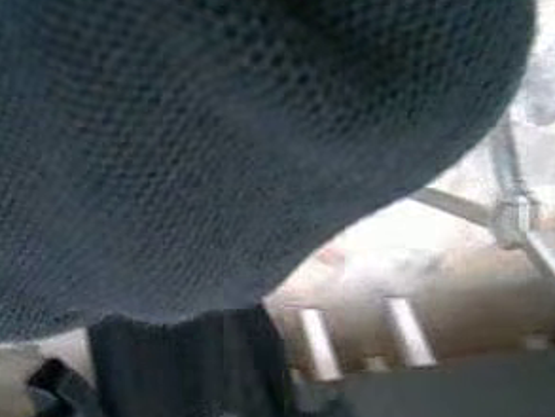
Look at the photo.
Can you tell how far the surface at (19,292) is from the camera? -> 9.2cm.
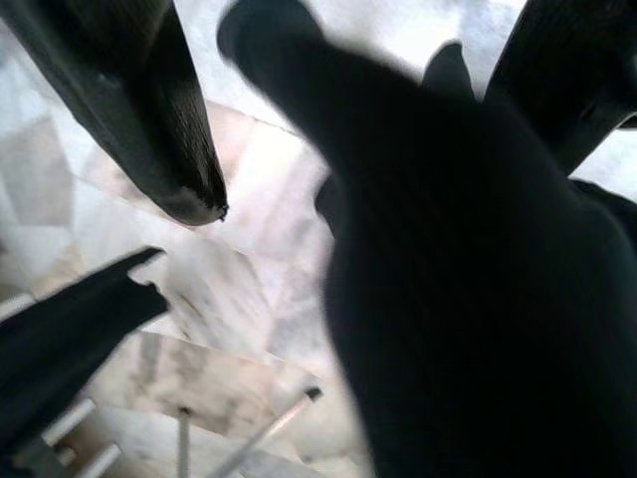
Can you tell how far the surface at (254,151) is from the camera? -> 82.0cm.
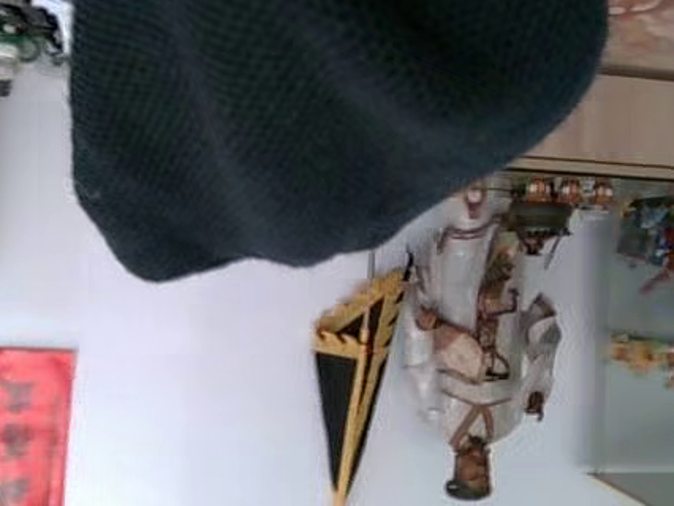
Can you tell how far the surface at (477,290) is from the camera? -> 146.0cm.
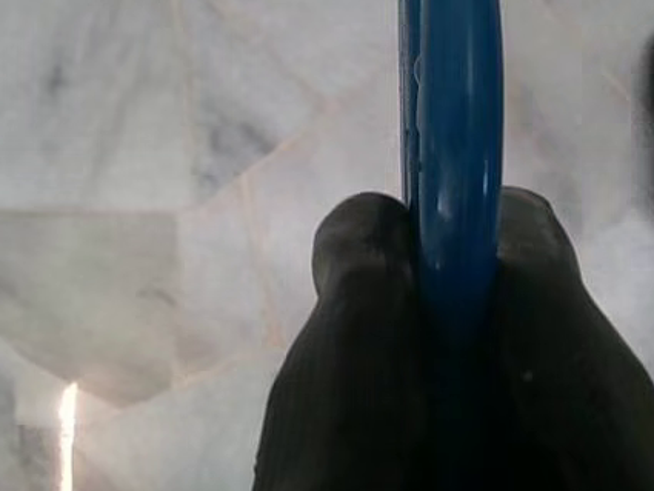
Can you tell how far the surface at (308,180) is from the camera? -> 65.3cm.
